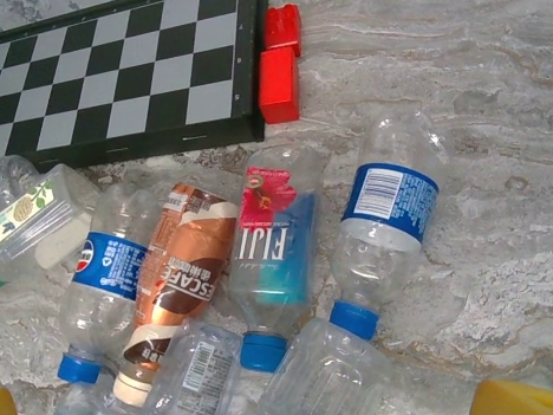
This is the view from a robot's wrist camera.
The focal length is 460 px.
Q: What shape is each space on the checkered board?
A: square
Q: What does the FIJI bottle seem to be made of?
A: clear plastic
Q: please estimate depth for the spot at (358, 265)
A: Approx. 30.0 cm
Q: How much distance separates the camera from the spot at (21, 160)?
A: Approx. 42.8 cm
Q: Answer this for the image: the table located at (521, 125) closer to the camera than the plastic bottles located at (274, 244)? True or false?
A: False
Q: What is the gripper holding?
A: nothing
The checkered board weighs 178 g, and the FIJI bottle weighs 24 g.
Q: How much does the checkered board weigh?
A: 178 g
